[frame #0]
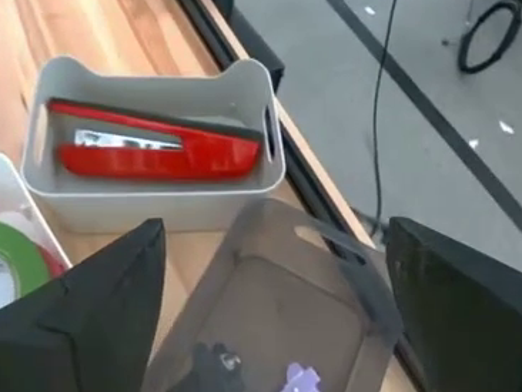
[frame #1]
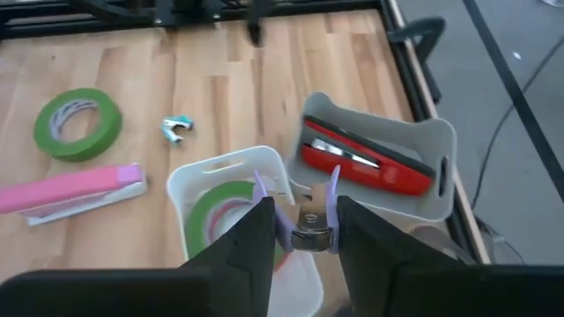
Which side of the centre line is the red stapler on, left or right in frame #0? left
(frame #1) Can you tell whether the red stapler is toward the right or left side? right
